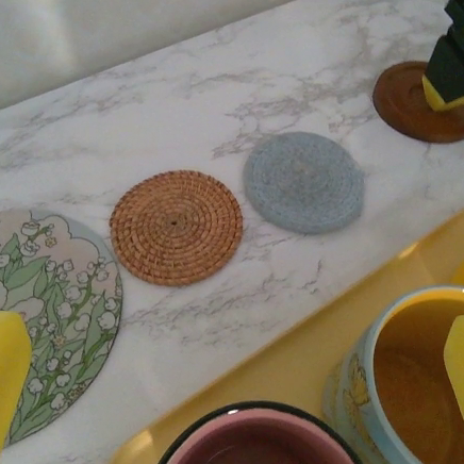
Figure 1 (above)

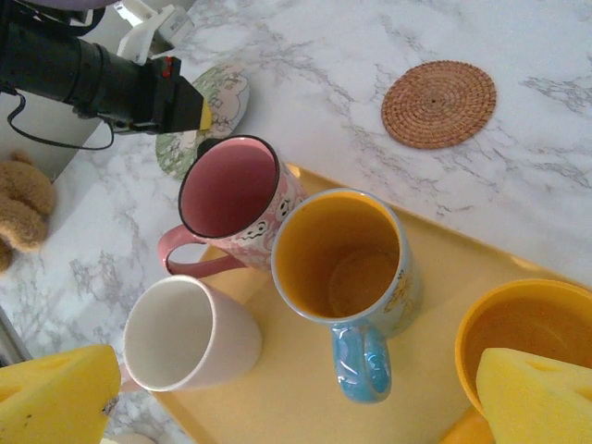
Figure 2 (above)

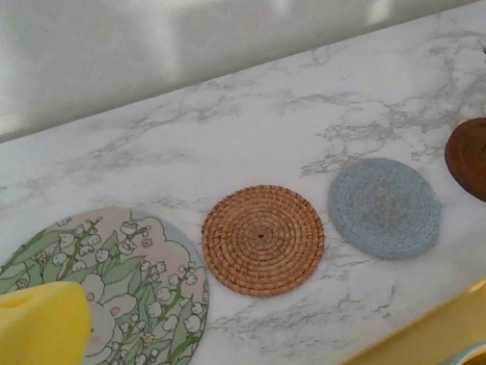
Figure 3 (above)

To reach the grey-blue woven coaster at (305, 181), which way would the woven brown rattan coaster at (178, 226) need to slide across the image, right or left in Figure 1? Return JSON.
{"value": "right"}
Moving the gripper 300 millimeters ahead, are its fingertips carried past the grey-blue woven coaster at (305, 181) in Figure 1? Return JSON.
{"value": true}
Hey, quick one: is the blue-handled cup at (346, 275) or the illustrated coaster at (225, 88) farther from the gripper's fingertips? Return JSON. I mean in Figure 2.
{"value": "illustrated coaster"}
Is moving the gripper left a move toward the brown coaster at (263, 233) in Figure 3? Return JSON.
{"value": true}
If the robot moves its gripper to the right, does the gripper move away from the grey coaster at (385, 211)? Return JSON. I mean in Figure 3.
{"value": false}
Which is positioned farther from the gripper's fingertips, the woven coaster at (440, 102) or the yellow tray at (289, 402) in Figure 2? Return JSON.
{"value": "woven coaster"}
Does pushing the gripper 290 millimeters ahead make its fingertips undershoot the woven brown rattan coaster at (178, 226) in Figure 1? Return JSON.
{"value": false}
